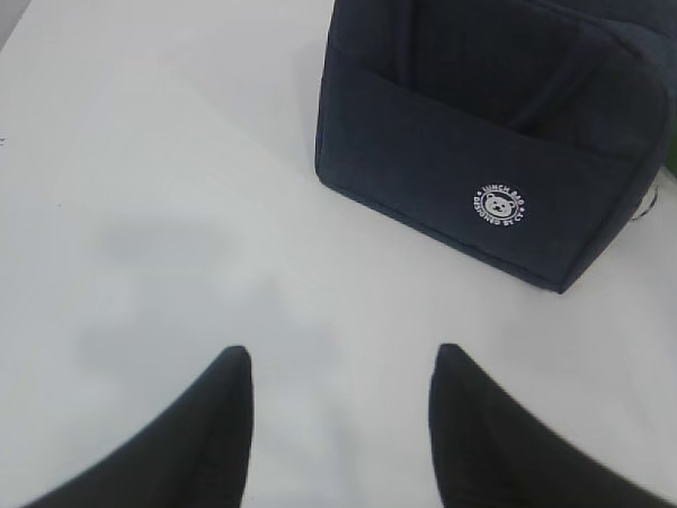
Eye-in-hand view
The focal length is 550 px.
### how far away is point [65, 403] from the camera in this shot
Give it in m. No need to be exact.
~0.35 m

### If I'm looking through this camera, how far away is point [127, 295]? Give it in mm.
~392 mm

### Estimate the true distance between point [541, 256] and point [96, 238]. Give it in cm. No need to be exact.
~33 cm

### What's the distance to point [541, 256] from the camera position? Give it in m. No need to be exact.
~0.39 m

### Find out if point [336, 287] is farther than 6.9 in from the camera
Yes

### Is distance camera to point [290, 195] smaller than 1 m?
Yes

